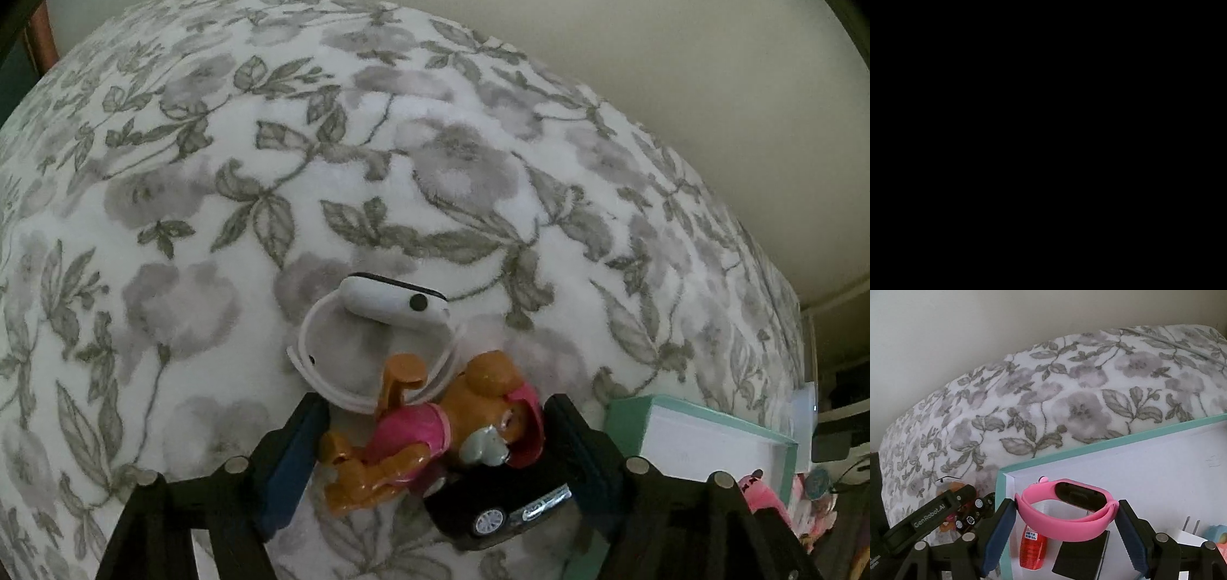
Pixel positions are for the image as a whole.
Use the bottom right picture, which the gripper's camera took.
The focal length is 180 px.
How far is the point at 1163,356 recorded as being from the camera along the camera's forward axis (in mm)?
221

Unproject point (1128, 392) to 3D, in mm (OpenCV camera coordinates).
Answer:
(97, -54, 201)

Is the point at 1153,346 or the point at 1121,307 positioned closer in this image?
the point at 1153,346

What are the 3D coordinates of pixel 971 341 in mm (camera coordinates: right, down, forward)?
(-192, -232, 369)

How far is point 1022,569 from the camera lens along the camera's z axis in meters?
0.155

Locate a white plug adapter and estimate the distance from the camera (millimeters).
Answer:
(1187,535), 95 millimeters

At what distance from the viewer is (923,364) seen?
402 mm

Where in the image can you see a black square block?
(1080, 557)

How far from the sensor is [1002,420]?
0.257 metres

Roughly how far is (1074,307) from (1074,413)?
0.255 meters

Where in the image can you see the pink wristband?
(1069, 519)

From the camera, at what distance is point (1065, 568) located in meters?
0.119

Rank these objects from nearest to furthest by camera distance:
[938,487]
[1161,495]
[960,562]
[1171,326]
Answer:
1. [960,562]
2. [1161,495]
3. [938,487]
4. [1171,326]

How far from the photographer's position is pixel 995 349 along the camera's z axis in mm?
389

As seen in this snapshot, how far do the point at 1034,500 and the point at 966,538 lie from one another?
0.065 metres

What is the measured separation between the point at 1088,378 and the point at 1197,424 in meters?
0.160

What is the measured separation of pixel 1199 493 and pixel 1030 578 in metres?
0.201

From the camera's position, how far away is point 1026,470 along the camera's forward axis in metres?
0.197

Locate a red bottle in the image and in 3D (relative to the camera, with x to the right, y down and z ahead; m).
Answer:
(1031, 549), at (-0.018, 0.108, 0.146)

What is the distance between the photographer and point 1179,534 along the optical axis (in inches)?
3.88

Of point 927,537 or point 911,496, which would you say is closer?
point 927,537
